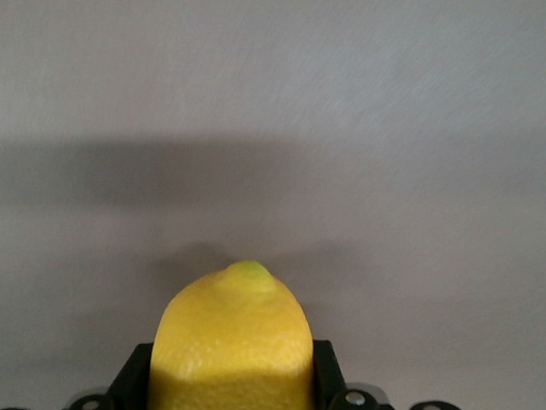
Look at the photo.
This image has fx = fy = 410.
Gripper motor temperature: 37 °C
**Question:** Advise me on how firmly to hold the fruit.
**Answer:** Grip it gently but securely, so the rind isn't bruised or punctured.

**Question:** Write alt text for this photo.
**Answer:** A lemon between black gripper parts against a plain grey surface.

**Question:** What distance separates point (187, 352) from the camera?
**Answer:** approx. 12.5 cm

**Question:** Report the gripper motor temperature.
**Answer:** The gripper motor temperature is 37 °C.

**Question:** The finely pitted lemon seen at (231, 369) — depth?
**Answer:** approx. 12.1 cm

**Question:** What's the distance to point (513, 34) from the camera position?
**Answer:** approx. 17.4 cm

**Question:** How much distance separates the camera from point (62, 312)?
**Answer:** approx. 19.2 cm

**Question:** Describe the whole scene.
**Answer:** A yellow lemon with a slightly greenish tip sits at the bottom of the view, between black gripper parts. Behind it is a plain grey surface with soft, blurry shadows across it.

